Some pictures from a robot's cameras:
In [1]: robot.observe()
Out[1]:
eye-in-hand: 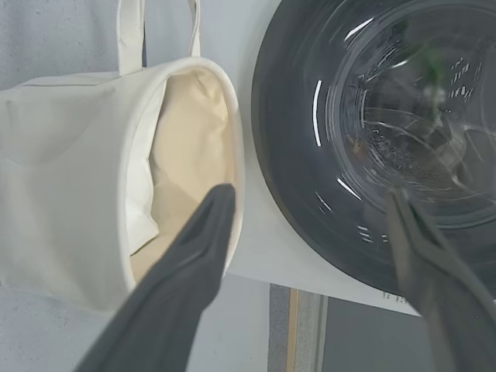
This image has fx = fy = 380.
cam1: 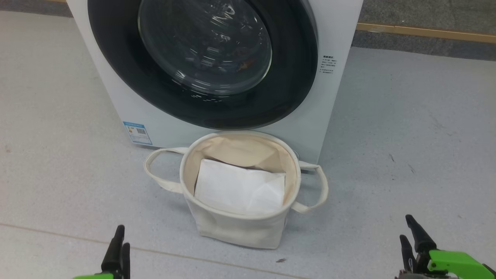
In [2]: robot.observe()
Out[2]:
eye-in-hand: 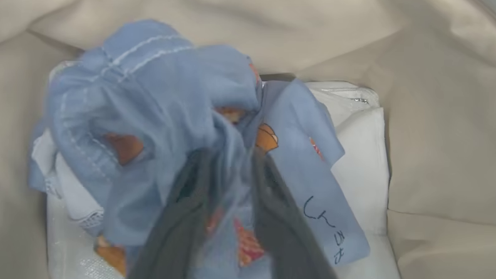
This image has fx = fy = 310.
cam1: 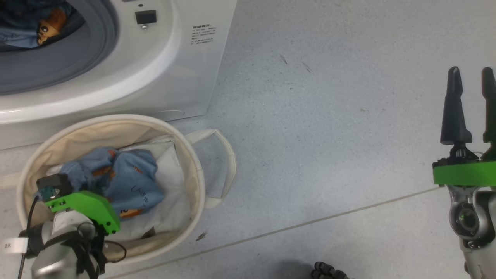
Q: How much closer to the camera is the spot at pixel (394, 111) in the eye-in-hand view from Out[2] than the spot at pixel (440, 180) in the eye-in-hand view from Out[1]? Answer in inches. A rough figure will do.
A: 11 inches
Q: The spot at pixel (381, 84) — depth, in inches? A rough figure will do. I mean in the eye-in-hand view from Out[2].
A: 9 inches
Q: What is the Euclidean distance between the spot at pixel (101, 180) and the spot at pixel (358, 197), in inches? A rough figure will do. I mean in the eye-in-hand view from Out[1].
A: 14 inches
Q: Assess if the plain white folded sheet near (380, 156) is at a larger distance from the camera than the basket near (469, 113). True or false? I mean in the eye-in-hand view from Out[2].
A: true
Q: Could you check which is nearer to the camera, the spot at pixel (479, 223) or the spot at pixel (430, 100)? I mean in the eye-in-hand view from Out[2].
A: the spot at pixel (479, 223)
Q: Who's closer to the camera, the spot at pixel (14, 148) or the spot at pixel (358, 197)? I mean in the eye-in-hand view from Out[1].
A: the spot at pixel (14, 148)
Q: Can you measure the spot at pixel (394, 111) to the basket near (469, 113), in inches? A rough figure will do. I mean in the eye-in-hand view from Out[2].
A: 2 inches
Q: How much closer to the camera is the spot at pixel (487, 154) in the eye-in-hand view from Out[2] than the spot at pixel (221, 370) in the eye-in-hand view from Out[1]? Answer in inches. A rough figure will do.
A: 38 inches
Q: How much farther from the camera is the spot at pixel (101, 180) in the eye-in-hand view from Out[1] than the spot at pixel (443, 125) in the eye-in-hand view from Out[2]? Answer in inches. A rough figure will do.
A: 7 inches
